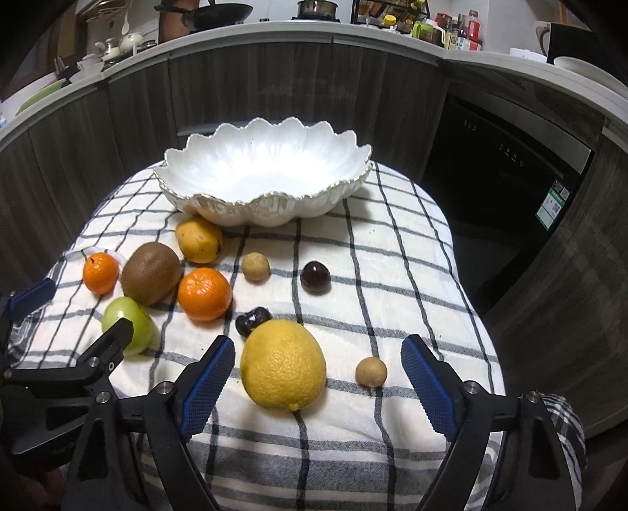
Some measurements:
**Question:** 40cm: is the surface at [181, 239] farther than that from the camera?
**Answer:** No.

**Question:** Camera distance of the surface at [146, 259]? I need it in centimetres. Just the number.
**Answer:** 17.4

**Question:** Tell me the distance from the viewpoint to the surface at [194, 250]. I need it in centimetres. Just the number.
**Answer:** 21.2

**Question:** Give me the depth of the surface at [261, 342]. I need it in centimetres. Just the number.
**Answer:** 13.7

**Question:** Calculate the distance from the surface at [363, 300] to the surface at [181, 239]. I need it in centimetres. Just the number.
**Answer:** 18.8

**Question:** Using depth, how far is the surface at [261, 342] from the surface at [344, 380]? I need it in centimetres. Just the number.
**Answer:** 7.5

